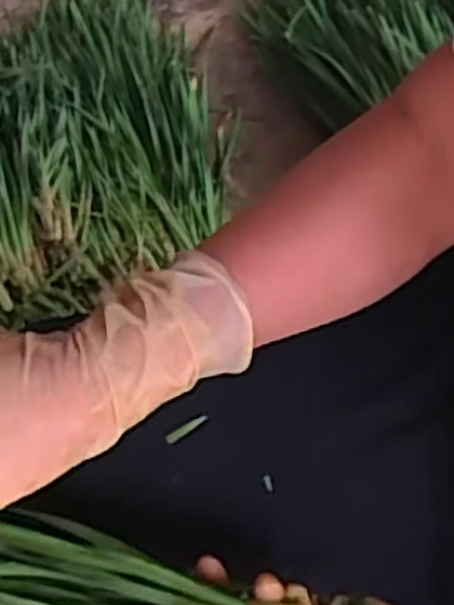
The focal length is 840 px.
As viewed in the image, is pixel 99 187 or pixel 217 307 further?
pixel 99 187

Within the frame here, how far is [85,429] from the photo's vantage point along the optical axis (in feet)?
1.083

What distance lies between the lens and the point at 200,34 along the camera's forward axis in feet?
3.304

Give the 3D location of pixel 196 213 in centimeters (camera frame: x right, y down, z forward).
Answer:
(-3.0, -8.9, 83.9)

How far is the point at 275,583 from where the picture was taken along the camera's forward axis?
1.322ft

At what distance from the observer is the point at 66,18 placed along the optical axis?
3.341ft

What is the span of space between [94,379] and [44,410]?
0.022 metres

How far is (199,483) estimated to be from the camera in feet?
1.522

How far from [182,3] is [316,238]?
753 millimetres

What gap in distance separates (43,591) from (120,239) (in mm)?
374

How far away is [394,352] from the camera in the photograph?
433 mm

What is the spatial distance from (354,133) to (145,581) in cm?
22.5

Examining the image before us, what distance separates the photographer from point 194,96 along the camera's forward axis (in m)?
0.910

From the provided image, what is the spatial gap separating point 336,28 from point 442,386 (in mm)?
615

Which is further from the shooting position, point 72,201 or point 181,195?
point 181,195

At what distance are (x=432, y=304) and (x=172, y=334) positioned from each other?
0.508 ft

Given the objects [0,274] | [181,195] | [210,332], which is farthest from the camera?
[181,195]

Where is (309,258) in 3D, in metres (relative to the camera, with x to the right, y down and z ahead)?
(0.036, -0.020, 0.368)

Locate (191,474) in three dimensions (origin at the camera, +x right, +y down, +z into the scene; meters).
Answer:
(-0.018, 0.089, 0.463)

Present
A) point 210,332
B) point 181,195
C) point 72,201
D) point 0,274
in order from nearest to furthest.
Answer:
1. point 210,332
2. point 0,274
3. point 72,201
4. point 181,195

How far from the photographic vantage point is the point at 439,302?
1.408ft

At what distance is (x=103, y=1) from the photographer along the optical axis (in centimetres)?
103.5
